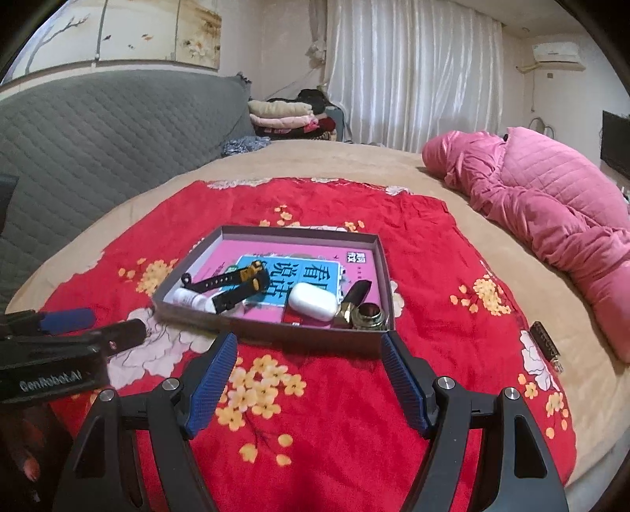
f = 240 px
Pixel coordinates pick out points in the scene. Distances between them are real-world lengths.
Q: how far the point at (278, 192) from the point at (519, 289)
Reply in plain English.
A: The Euclidean distance from the point at (278, 192) to the point at (519, 289) measures 62.8cm.
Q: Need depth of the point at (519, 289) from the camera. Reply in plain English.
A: Judging by eye, the point at (519, 289) is 34.9cm from the camera.
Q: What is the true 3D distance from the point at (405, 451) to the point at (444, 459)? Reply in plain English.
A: Straight-line distance, the point at (405, 451) to the point at (444, 459): 17.0cm.
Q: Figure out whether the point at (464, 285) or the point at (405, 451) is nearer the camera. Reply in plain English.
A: Comparing the point at (405, 451) with the point at (464, 285), the nearer to the camera is the point at (405, 451).
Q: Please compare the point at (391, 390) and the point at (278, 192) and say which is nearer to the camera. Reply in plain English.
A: In the depth comparison of the point at (391, 390) and the point at (278, 192), the closer one is the point at (391, 390).
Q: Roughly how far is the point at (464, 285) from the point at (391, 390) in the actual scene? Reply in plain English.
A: In the real scene, the point at (464, 285) and the point at (391, 390) are separated by 24.5cm, point to point.
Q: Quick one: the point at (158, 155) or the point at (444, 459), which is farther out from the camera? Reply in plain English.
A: Of the point at (444, 459) and the point at (158, 155), the one with the larger depth is the point at (158, 155).
